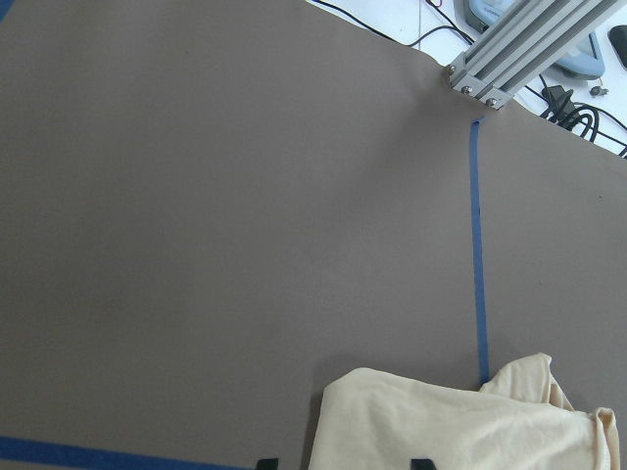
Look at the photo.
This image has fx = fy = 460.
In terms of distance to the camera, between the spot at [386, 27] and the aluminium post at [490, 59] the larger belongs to the spot at [386, 27].
